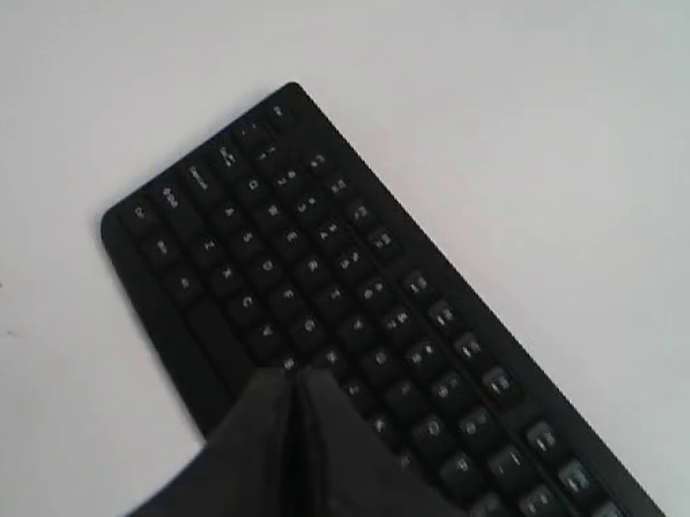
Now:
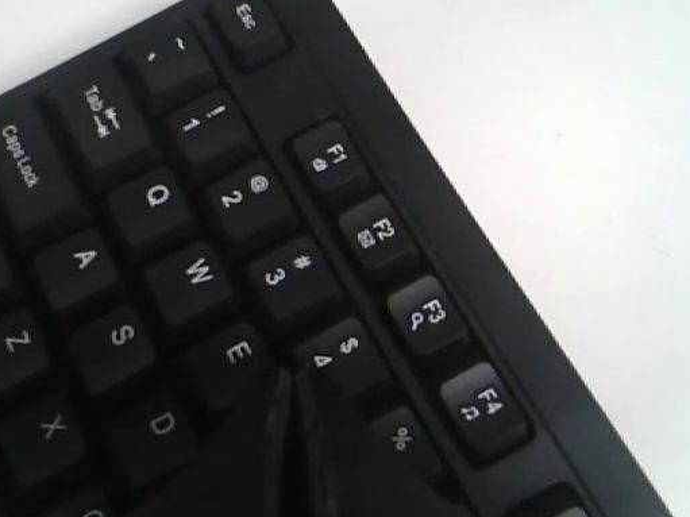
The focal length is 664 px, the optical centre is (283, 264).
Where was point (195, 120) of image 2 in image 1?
[264, 154]
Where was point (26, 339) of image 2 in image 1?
[212, 244]
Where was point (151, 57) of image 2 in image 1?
[243, 132]
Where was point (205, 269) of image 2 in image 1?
[276, 209]
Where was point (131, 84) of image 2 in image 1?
[237, 144]
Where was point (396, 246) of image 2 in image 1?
[346, 190]
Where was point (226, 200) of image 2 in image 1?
[280, 182]
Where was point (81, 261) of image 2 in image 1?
[228, 213]
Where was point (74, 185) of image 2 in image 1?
[221, 186]
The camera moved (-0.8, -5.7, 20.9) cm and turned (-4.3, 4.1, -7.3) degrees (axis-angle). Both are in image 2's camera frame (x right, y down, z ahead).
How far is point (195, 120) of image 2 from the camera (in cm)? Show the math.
Match in image 1: (264, 154)
Lens distortion: small
Without the rotation = (264, 154) rotated by (4.3, -4.1, 7.3) degrees = (233, 97)
Shift in x = 233 - 195 = 38 px
Pixels from centre = 233 - 283 = -50 px
Depth = (focal length * move right - pixels from centre * move ahead) / shift = (664 * (-0.8) - (-50) * 20.9) / 38 = (-531.2 - (-1045)) / 38 = 513.8 / 38 = 13.5 cm
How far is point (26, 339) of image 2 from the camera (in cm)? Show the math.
Match in image 1: (212, 244)
Lens distortion: small
Without the rotation = (212, 244) rotated by (4.3, -4.1, 7.3) degrees = (169, 181)
Shift in y = 181 - 339 = -158 px
Pixels from centre = 181 - 264 = -83 px
Depth = (focal length * move down - pixels from centre * move ahead) / shift = (664 * (-5.7) - (-83) * 20.9) / (-158) = (-3784.8 - (-1734.7)) / (-158) = -2050.1 / (-158) = 13.0 cm
